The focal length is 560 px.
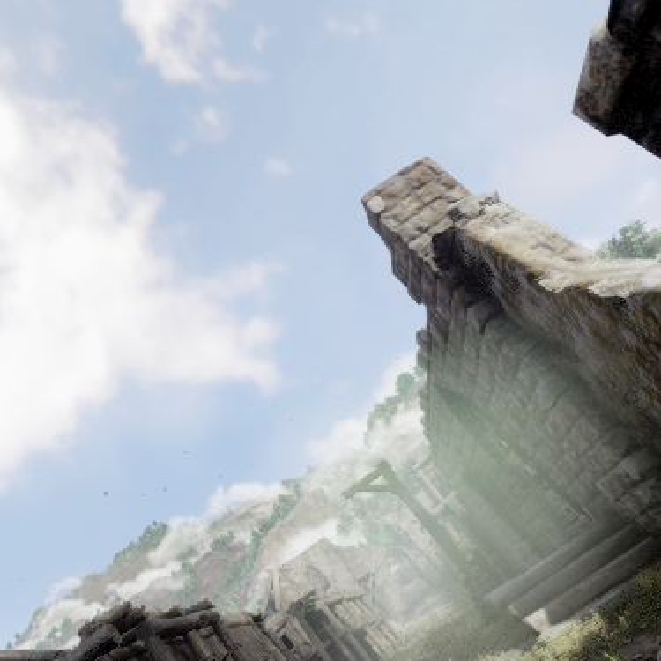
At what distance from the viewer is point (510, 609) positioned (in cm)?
907

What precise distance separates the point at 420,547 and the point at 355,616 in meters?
41.8

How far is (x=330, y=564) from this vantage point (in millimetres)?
52178

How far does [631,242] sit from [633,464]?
32.7 m

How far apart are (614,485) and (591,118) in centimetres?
565

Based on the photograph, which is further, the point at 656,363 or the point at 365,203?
the point at 365,203

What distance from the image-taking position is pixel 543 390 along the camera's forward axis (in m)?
8.39

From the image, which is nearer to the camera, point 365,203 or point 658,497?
point 658,497

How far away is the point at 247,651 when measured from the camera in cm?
2302

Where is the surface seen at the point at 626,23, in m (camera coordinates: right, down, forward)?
(1.72, -1.78, 4.10)

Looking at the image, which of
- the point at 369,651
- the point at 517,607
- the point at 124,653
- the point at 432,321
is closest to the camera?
the point at 517,607

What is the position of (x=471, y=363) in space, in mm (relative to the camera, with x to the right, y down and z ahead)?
(2569, 740, 11276)

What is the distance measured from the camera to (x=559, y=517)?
1294 centimetres

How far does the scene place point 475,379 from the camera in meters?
11.6

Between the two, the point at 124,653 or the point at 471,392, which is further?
the point at 124,653

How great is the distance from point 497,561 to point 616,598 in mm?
13212

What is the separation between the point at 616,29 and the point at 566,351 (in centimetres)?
460

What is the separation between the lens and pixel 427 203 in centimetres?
985

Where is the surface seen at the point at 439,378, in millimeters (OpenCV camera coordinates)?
(2371, 1191, 13327)

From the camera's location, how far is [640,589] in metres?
7.18

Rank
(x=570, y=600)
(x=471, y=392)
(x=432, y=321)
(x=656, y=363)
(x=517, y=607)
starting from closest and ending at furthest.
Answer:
(x=656, y=363) → (x=570, y=600) → (x=517, y=607) → (x=432, y=321) → (x=471, y=392)

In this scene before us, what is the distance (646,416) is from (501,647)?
16.7 feet

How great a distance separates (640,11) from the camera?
13.1 ft
